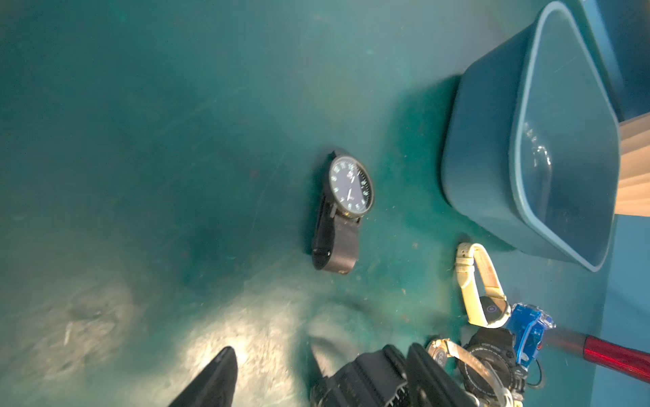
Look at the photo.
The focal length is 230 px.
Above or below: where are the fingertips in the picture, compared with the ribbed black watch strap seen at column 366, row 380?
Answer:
In the picture, the fingertips are above the ribbed black watch strap seen at column 366, row 380.
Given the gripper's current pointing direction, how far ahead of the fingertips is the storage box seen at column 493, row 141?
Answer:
The along-axis distance from the fingertips to the storage box seen at column 493, row 141 works out to 10.3 centimetres.
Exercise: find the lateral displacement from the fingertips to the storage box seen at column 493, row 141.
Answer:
With respect to the gripper tips, the lateral displacement of the storage box seen at column 493, row 141 is 12.2 centimetres right.
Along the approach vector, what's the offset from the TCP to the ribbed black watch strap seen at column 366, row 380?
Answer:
Counting only the direction the gripper points, the ribbed black watch strap seen at column 366, row 380 is ahead of the jaw tips by 1.4 centimetres.
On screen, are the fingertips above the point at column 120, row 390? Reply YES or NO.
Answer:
YES.
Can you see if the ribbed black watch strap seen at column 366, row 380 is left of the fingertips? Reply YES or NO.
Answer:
NO
